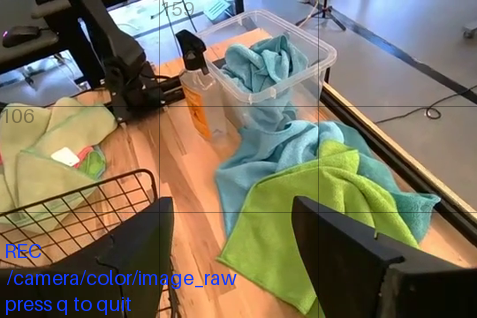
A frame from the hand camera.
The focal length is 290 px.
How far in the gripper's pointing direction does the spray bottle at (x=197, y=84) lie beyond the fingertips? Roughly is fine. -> Approx. 414 mm
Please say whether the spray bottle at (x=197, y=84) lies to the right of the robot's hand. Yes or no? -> No
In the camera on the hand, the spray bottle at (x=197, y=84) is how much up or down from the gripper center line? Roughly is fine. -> 2 mm up
